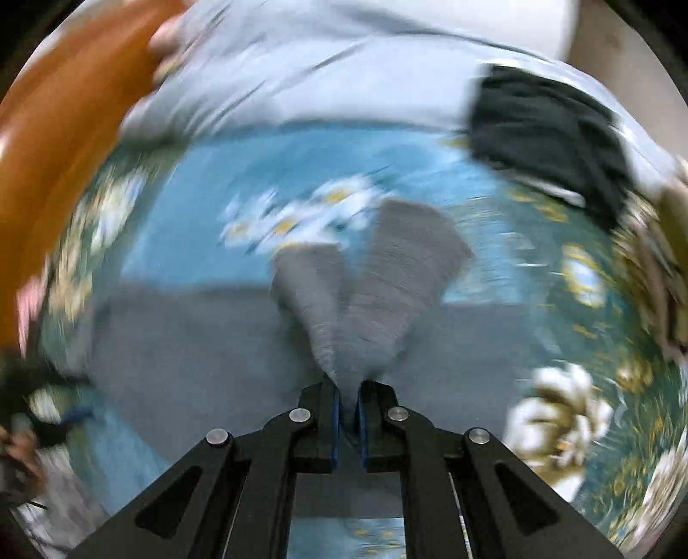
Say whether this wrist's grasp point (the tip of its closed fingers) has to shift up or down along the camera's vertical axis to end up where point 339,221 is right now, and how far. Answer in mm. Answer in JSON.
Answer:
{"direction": "up", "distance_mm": 115}

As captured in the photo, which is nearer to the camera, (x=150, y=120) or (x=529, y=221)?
(x=529, y=221)

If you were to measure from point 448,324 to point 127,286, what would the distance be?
408mm

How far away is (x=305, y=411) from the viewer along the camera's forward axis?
0.266ft

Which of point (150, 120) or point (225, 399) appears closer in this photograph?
point (225, 399)

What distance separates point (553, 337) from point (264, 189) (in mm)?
371

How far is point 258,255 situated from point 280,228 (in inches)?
1.52

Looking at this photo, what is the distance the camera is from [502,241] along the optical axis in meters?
0.246

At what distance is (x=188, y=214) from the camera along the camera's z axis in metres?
0.310

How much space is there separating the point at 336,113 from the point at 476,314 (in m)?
0.341

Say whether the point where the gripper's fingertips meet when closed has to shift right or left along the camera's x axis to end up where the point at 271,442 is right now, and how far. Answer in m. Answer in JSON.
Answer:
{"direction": "left", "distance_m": 0.021}

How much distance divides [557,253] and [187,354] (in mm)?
431

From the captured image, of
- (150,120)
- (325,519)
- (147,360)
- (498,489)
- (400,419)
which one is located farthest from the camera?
(150,120)

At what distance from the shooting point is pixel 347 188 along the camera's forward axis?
29.1 centimetres

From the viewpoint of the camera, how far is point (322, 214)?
282 mm

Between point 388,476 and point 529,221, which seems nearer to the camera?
point 388,476

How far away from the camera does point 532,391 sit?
190 millimetres

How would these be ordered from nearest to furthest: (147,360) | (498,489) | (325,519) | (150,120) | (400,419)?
1. (498,489)
2. (400,419)
3. (325,519)
4. (147,360)
5. (150,120)

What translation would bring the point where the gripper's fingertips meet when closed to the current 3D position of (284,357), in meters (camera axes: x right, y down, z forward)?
(-0.056, 0.022, 0.105)

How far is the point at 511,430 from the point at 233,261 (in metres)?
0.331

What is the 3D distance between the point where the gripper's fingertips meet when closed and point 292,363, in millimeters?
116

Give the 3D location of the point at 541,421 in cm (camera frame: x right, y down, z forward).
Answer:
(18.8, 12.1, 17.9)

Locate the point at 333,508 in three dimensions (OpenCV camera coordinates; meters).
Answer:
(-0.008, 0.188, 0.179)

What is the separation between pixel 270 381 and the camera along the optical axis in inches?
8.98

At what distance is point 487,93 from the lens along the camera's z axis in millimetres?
277

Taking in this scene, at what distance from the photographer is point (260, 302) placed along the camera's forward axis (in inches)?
10.10

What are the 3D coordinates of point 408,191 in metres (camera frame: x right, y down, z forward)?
(0.074, -0.117, 0.280)
